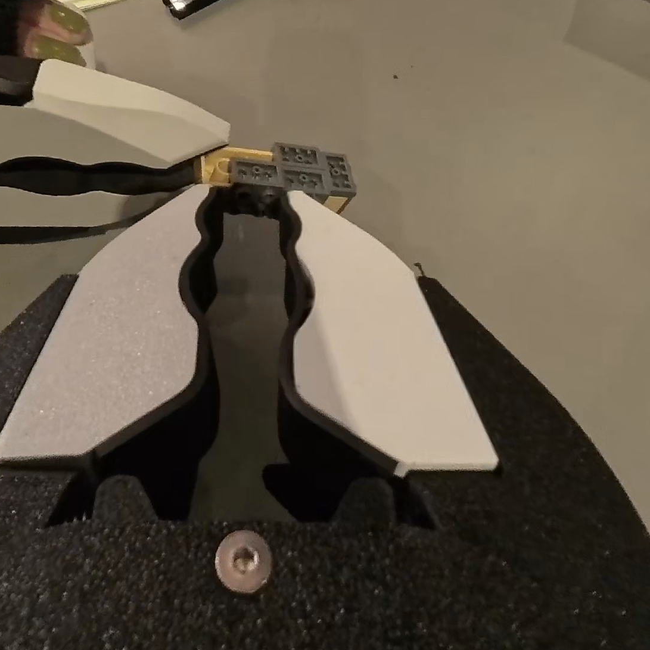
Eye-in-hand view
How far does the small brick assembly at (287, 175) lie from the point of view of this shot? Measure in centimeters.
14.1 centimeters
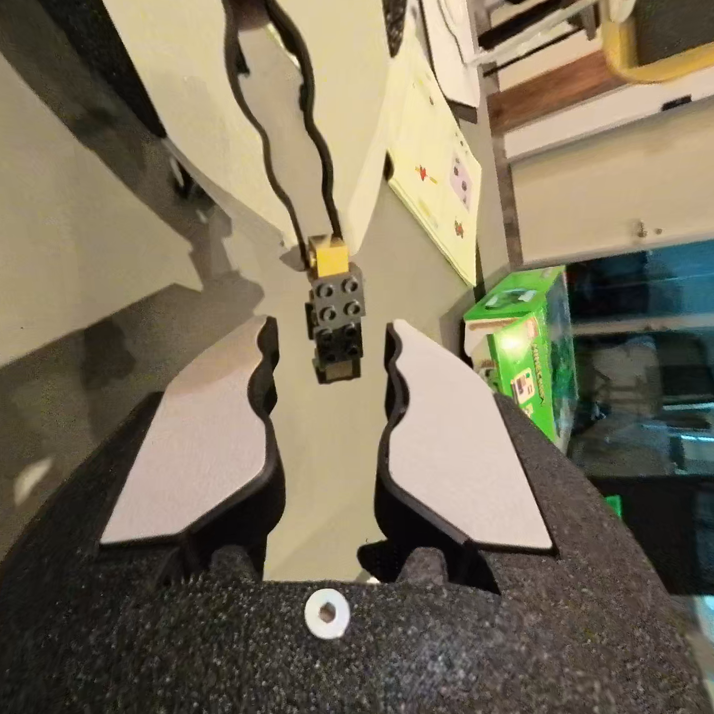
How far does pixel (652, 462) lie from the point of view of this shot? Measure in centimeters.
352.3 centimeters
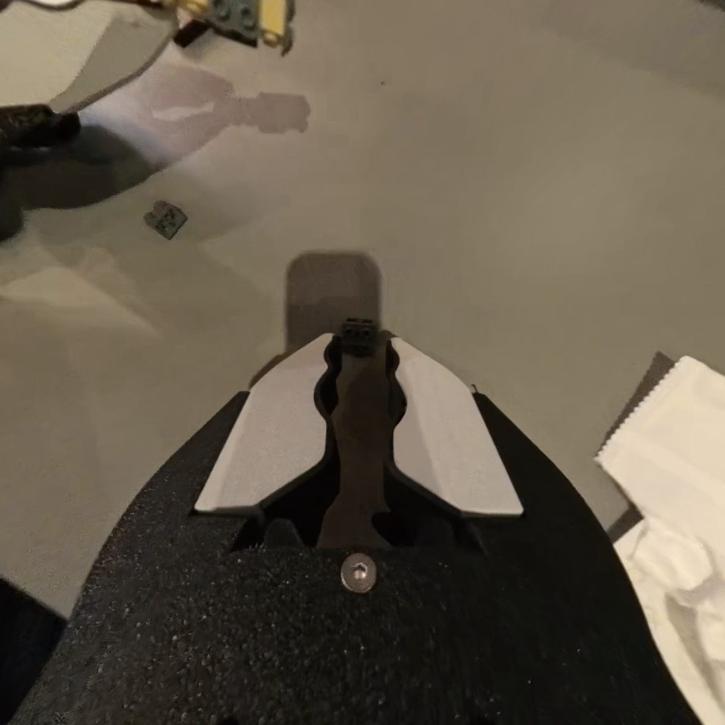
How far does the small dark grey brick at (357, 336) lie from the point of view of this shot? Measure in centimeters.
15.2 centimeters
